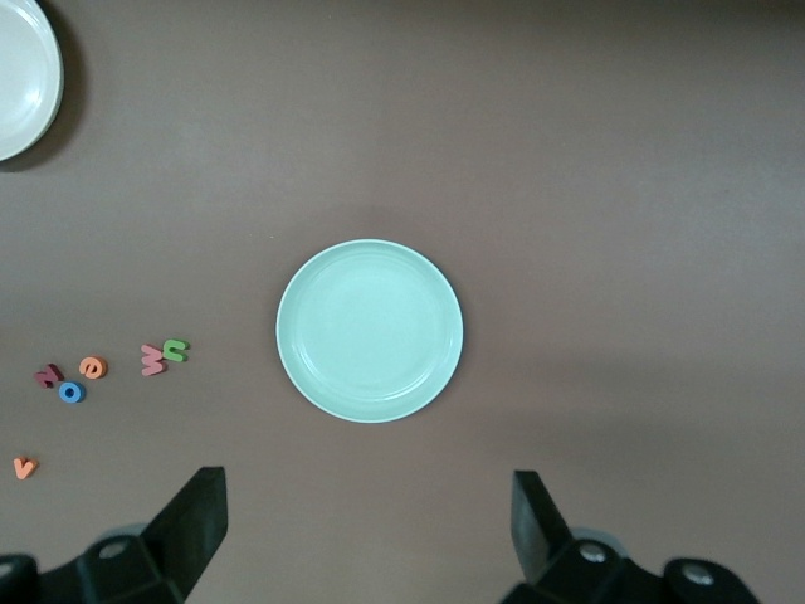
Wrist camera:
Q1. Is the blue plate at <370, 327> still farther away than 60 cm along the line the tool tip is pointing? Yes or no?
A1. no

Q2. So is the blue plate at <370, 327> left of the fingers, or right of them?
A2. left

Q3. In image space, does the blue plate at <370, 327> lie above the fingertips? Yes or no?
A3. yes

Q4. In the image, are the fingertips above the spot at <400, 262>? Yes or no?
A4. no

